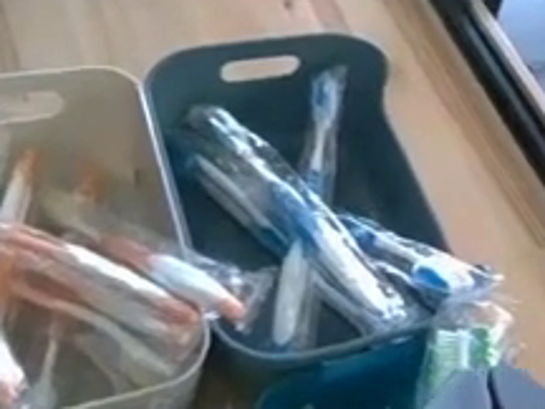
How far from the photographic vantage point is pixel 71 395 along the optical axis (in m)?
0.40

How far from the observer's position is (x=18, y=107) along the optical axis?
47.6 cm

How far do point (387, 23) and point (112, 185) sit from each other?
261mm

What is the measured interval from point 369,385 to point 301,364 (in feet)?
0.12

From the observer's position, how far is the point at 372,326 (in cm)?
39.9

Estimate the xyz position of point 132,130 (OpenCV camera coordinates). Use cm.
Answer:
(-7.5, -4.1, 48.0)

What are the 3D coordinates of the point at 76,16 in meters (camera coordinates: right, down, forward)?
(-0.131, -0.130, 0.611)

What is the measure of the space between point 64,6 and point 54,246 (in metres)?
0.27

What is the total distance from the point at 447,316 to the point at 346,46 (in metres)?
0.20

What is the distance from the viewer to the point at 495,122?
577 millimetres

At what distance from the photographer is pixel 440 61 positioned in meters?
0.61

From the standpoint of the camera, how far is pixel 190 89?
1.636ft

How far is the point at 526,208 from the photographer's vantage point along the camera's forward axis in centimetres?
52.8

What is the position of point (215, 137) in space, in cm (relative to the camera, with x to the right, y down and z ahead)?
(-3.0, -3.8, 49.3)

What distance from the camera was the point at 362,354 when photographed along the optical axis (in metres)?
0.38

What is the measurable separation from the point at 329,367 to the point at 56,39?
334 mm

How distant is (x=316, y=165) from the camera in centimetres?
47.3
